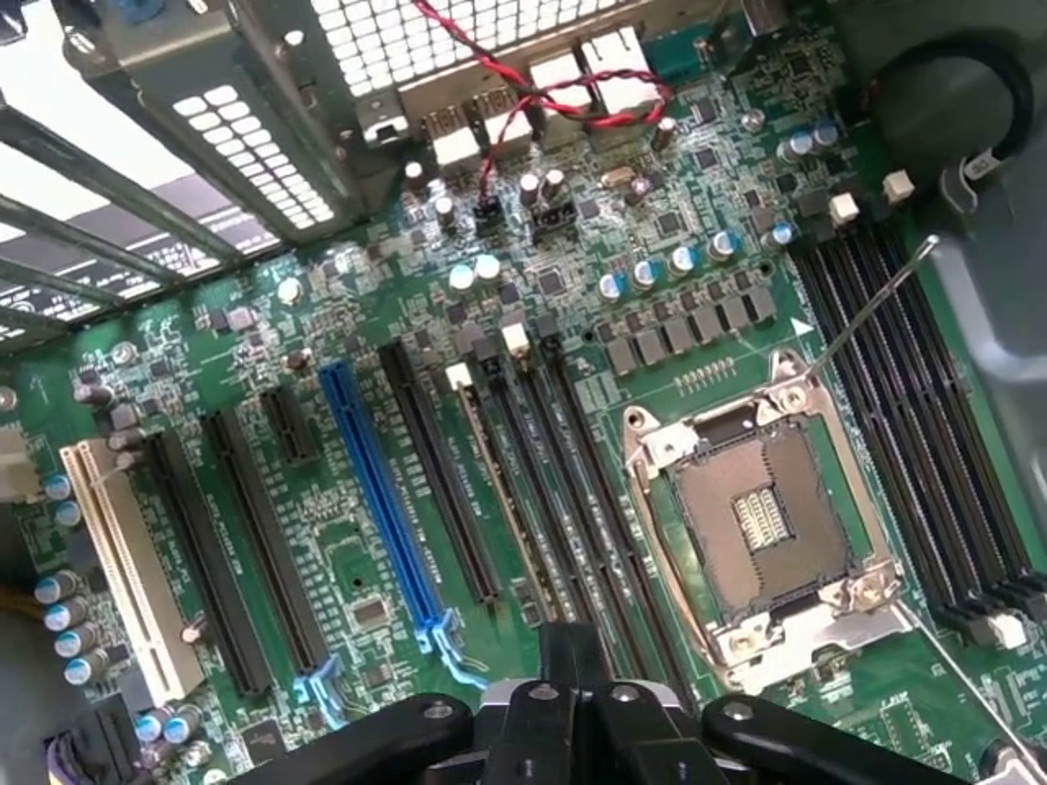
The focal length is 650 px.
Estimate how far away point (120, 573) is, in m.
0.199
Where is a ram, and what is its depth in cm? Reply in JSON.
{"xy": [512, 504], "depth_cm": 21.7}
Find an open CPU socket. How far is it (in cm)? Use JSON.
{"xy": [761, 524], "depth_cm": 22.3}
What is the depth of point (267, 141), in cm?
14.9
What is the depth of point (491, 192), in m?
0.221
